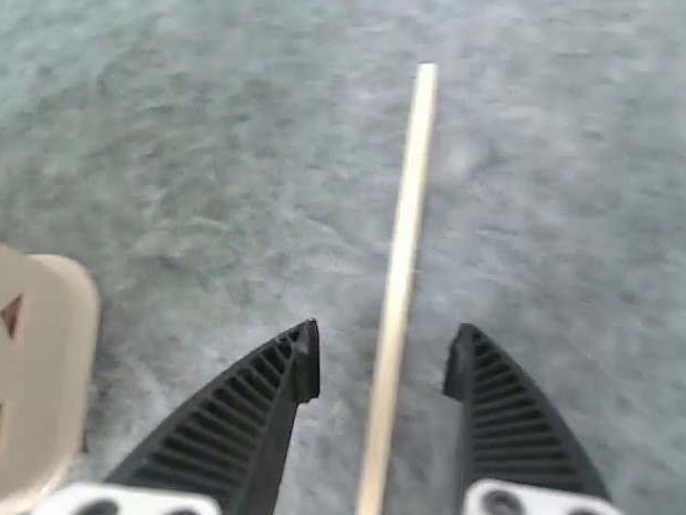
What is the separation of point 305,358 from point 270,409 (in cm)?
1.9

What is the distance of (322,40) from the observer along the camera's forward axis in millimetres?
171

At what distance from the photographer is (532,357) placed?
13.6 cm

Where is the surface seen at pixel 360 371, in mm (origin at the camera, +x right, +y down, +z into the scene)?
(5, 32, 139)

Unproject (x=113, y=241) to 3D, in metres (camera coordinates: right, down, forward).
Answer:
(-0.071, -0.005, 0.158)

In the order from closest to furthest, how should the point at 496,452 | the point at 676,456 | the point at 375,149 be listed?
the point at 496,452 < the point at 676,456 < the point at 375,149

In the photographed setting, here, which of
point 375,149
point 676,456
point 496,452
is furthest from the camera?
point 375,149

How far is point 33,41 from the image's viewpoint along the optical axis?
0.185 meters

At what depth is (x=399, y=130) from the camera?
0.521 ft

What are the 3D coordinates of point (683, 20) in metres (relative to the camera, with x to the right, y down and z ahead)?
(0.111, -0.077, 0.160)

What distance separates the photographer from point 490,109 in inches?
6.20

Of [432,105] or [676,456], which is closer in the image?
[676,456]

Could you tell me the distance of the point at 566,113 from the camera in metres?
0.155

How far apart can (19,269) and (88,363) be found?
0.110 feet

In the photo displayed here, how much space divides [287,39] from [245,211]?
0.208ft

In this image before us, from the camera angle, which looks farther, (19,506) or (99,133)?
(99,133)

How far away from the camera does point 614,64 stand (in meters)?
0.158

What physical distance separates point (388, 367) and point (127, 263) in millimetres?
85

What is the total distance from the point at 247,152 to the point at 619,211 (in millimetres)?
114

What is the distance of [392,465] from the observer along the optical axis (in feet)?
0.433

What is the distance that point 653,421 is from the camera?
0.128 m

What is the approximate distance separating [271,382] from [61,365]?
6.7 centimetres

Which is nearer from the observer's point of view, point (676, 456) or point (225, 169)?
point (676, 456)
